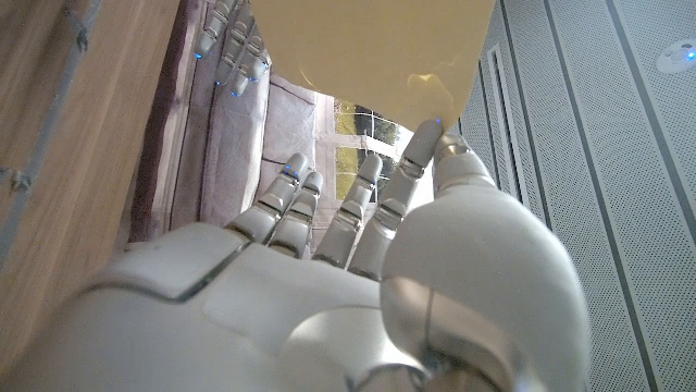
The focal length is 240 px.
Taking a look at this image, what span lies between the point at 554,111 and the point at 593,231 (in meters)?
0.568

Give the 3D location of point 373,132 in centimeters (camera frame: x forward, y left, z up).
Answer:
(76.7, -6.7, 21.2)

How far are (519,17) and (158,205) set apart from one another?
6.353 feet

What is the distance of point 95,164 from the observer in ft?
1.115

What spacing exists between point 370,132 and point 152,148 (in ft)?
1.798

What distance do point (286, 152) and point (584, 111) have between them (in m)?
1.372

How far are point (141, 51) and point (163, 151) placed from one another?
17.2 cm

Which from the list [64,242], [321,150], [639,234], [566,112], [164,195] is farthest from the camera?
[566,112]

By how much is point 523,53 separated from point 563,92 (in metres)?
0.333

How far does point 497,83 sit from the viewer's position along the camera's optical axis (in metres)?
1.469

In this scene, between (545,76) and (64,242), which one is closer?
(64,242)

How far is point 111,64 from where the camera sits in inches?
13.45

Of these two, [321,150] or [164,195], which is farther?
[321,150]

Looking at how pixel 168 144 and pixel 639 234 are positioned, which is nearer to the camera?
pixel 168 144

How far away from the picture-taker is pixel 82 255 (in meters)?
0.344

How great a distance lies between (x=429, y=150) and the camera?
0.119 m

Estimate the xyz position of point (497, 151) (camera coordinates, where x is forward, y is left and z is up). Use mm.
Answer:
(1436, -863, 289)

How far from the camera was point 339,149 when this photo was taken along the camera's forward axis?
715 mm

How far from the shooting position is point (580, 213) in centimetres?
110.8

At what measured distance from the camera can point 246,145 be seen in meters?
0.580

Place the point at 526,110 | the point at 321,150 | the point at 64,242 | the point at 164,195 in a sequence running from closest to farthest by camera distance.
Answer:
the point at 64,242 < the point at 164,195 < the point at 321,150 < the point at 526,110

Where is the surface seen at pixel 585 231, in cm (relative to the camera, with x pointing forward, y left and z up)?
(108.5, -104.7, -11.1)

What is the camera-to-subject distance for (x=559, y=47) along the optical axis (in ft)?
3.993
